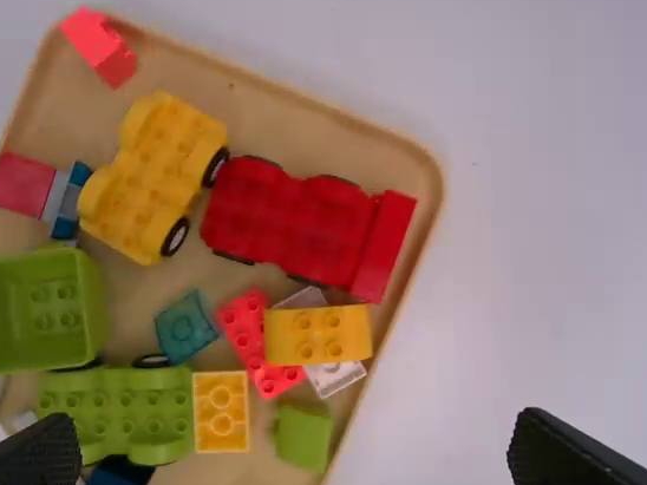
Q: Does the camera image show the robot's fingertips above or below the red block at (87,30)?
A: below
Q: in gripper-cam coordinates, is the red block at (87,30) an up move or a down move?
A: up
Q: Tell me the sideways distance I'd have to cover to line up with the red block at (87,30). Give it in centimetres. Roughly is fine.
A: left: 12 centimeters
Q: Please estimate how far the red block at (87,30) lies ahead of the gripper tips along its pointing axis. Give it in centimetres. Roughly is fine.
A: 23 centimeters
